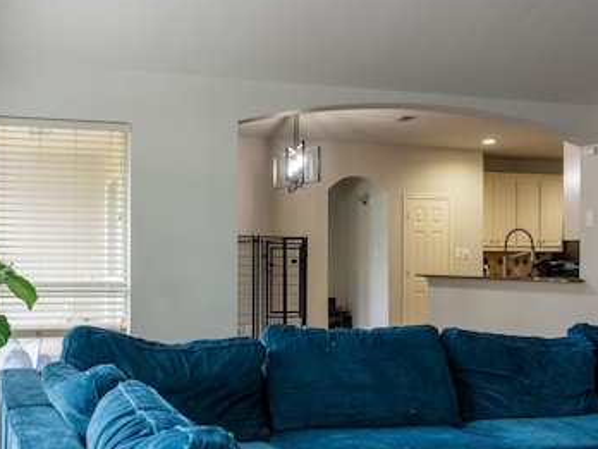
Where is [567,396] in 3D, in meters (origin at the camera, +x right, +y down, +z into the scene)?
(1.24, 0.81, 3.37)

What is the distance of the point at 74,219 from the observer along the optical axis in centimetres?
434

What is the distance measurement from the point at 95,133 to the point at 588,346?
10.2 ft

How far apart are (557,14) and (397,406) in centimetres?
303

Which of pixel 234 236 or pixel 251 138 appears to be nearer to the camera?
pixel 234 236

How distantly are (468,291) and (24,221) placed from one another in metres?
3.90

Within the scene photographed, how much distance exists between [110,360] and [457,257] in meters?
6.71

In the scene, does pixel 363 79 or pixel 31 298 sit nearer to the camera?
pixel 31 298

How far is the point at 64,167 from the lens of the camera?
432 centimetres

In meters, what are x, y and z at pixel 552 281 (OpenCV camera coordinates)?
(1.99, 0.46, 5.78)

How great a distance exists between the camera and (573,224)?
22.9 feet

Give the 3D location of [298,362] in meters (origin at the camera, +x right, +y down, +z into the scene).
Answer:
(-0.01, 0.58, 2.88)

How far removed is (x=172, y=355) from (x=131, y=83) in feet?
7.82

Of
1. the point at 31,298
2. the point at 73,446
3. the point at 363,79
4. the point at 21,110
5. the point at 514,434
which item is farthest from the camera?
the point at 363,79

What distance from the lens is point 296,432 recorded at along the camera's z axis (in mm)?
2749

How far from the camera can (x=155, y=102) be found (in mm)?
4500

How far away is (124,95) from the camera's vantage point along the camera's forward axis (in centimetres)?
443

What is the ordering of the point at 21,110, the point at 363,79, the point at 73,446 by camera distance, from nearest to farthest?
the point at 73,446 < the point at 21,110 < the point at 363,79

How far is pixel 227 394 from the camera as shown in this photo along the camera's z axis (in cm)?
269

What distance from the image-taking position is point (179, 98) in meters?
4.57

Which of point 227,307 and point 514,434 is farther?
point 227,307

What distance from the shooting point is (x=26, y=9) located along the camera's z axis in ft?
12.5

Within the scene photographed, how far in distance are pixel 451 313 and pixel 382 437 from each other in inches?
154
